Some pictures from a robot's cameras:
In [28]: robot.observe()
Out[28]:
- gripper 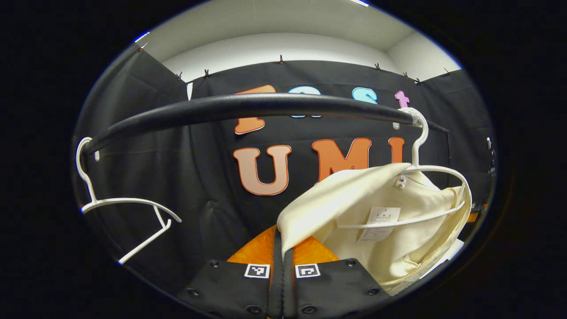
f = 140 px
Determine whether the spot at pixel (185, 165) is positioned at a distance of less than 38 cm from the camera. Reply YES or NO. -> NO
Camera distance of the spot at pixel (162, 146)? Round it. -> 52 cm
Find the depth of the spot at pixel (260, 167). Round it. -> 75 cm
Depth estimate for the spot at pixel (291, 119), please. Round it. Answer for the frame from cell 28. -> 73 cm
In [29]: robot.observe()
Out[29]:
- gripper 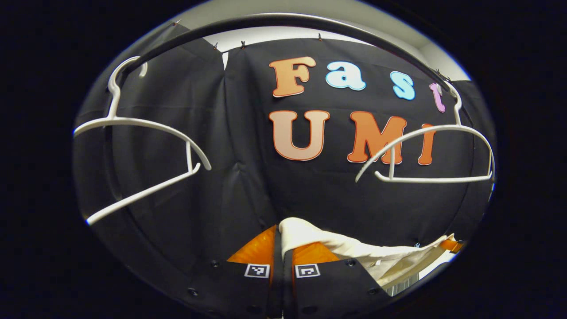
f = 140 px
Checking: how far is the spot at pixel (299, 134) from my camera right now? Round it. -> 73 cm
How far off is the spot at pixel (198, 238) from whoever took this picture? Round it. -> 51 cm
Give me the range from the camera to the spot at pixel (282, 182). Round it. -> 87 cm
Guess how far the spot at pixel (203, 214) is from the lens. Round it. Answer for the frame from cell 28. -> 67 cm
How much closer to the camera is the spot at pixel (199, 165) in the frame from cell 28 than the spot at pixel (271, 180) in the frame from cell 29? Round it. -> 17 cm
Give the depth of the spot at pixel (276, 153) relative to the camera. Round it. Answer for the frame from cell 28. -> 74 cm
